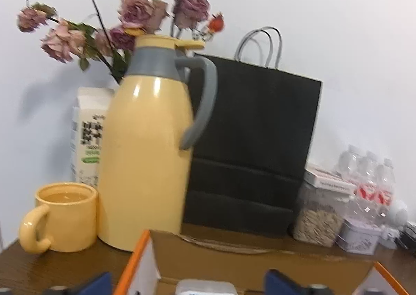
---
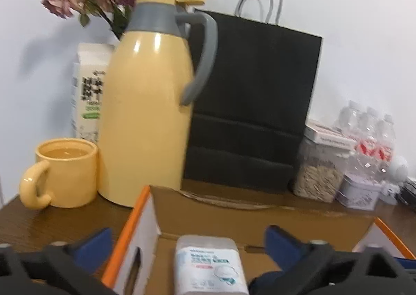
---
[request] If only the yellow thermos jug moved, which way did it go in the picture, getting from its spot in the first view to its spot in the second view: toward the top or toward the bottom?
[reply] toward the top
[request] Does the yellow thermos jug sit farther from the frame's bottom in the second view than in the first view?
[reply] yes
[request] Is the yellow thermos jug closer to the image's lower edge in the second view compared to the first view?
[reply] no
